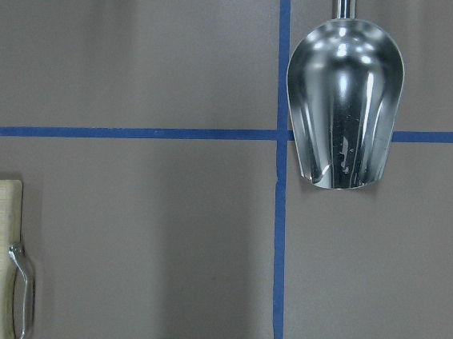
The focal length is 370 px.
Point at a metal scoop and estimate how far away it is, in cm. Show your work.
Location: (346, 103)
Edges: (287, 72), (403, 72)
Span in pixels = 403 - 287 = 116 px
True span ~ 9.5 cm
Distance = focal length * true span / span in pixels = 370 * 9.5 / 116 = 30.3 cm
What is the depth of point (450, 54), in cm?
34.0
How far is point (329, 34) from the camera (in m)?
0.306
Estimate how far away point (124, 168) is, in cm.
36.4
